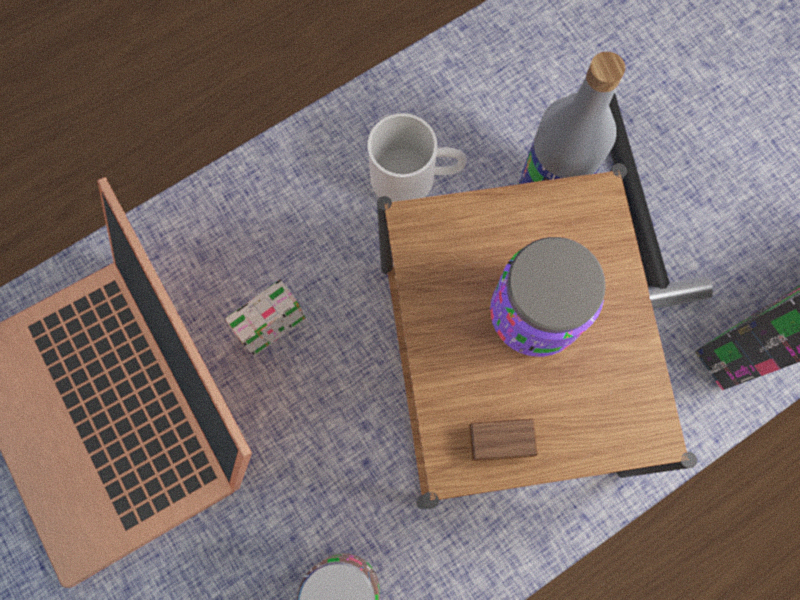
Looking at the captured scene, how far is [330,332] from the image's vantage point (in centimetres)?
92.3

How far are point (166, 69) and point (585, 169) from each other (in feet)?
5.168

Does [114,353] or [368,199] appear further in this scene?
[368,199]

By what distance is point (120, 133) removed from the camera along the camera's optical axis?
2018 millimetres

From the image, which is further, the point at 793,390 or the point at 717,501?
the point at 717,501

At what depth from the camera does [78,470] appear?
0.870m

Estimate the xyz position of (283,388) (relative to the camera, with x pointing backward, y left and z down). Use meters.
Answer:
(-0.906, 0.134, 0.102)

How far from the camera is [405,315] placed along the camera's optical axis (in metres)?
0.715

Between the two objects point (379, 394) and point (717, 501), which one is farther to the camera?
point (717, 501)

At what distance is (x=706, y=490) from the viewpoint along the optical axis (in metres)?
1.796

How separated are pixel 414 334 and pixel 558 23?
543mm

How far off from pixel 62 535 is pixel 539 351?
555 mm

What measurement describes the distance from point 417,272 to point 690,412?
15.45 inches

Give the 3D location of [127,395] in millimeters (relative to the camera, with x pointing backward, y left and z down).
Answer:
(-891, 308, 108)

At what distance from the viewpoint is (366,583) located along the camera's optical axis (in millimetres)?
749

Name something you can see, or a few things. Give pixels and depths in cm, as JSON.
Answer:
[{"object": "hammer", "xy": [647, 232], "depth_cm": 93.0}, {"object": "jar", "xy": [547, 296], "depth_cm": 61.9}]

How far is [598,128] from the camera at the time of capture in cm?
74.6

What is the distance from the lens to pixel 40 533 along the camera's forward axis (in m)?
0.852
